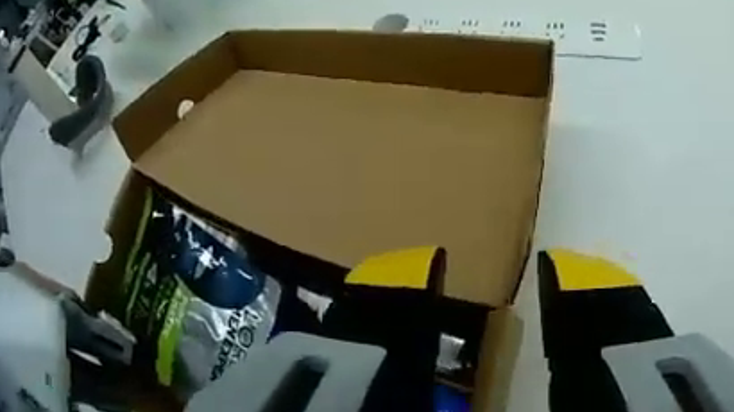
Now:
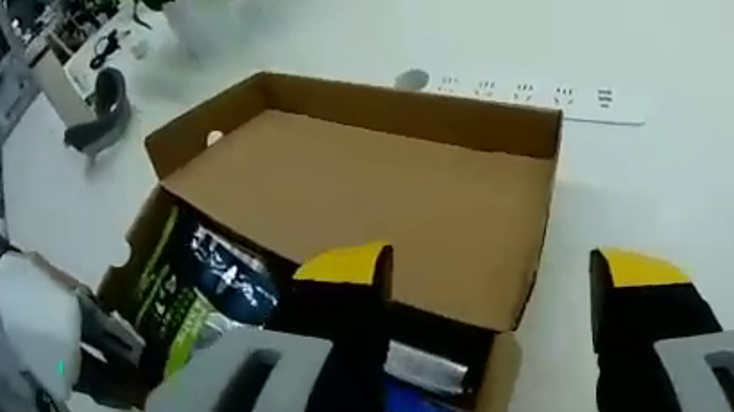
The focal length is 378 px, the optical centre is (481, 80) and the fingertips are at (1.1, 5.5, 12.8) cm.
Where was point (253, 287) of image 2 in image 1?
[231, 268]
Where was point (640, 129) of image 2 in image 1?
[635, 64]
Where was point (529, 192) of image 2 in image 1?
[521, 136]
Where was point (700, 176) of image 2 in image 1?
[703, 113]
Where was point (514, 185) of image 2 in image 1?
[505, 129]
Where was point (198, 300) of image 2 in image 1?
[179, 288]
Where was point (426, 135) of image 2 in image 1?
[408, 79]
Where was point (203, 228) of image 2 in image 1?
[177, 208]
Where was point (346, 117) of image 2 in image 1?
[322, 69]
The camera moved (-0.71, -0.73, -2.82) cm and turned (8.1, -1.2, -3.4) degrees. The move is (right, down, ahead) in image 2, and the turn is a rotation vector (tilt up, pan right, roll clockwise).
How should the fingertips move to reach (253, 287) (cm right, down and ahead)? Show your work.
Match in image 1: (231, 268)
Lens distortion: too large to triangulate
Depth ≈ 18.0 cm
Right of the camera ≈ -14.4 cm
Down from the camera ≈ 13.1 cm
From the fingertips = (right, down, depth) - fingertips = (-14.4, 13.1, 18.0) - (1.1, 5.5, 12.8) = (-15.5, 7.6, 5.2) cm
Between the fingers? no
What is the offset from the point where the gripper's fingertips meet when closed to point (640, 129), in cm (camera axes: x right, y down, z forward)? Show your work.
Match in image 1: (635, 64)
Lens distortion: small
With the camera's turn undone = (635, 64) rotated by (-8.1, 1.2, 3.4) degrees = (644, 127)
Disparity in x = 644 - 640 = 4 px, too small to triangulate
Depth ≈ 33.7 cm
Right of the camera ≈ 15.1 cm
Down from the camera ≈ 4.7 cm
From the fingertips = (right, down, depth) - fingertips = (15.1, 4.7, 33.7) - (1.1, 5.5, 12.8) = (14.0, -0.8, 20.9) cm
Between the fingers? no
